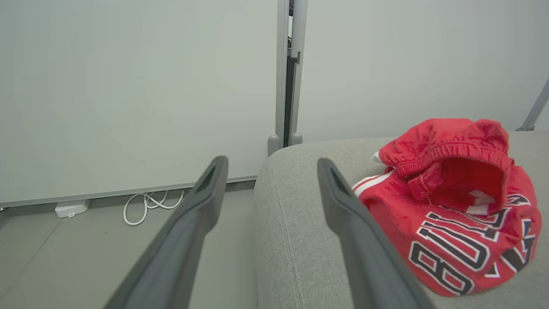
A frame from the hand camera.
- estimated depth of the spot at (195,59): 59 cm.
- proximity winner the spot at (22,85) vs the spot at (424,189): The spot at (424,189).
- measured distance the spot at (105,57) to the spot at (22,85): 23 cm.
